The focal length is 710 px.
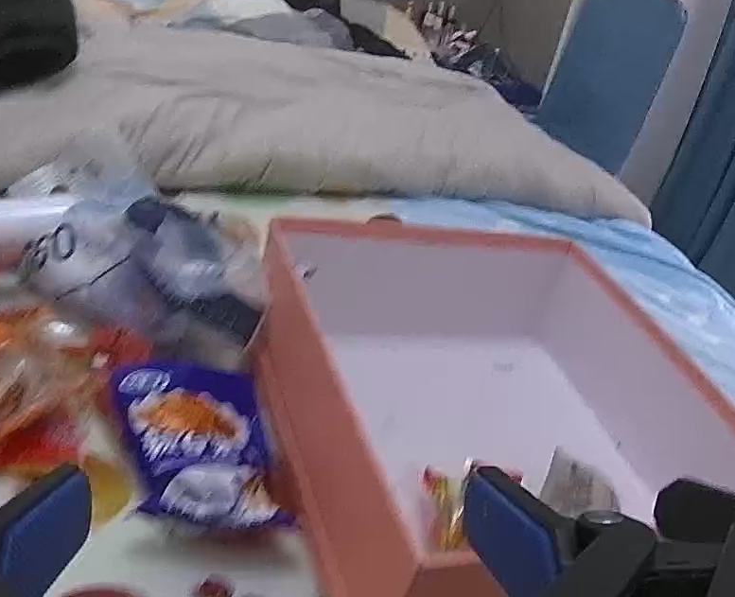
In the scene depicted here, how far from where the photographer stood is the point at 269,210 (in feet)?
2.691

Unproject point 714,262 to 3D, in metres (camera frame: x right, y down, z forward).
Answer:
(1.245, -0.131, 2.314)

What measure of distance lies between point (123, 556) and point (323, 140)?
1.986 feet

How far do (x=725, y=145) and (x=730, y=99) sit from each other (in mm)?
164

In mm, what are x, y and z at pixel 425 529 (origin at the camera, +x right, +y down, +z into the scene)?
(43, 160, 476)

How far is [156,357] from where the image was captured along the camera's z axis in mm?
533

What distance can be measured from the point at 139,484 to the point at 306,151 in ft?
1.705

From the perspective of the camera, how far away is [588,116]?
188.4 cm

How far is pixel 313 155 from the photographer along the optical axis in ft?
2.811

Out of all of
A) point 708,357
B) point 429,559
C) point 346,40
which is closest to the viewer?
point 429,559

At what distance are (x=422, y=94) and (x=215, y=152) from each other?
18.93 inches

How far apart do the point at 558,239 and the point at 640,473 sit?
0.768 feet

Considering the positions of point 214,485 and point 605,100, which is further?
point 605,100

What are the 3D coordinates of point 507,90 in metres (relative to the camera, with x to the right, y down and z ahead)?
(0.425, -0.614, 2.021)

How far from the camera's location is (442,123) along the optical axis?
1.026 metres

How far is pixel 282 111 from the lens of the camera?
36.10 inches

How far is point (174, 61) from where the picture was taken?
0.929 metres

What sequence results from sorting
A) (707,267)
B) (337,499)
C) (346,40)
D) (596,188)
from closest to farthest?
(337,499) < (596,188) < (346,40) < (707,267)

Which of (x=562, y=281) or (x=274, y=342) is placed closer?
(x=274, y=342)

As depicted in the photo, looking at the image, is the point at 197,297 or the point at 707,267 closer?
the point at 197,297

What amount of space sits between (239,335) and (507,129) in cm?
72.1

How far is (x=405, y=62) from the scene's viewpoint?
132.5 centimetres

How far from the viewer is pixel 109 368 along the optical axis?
0.497 meters
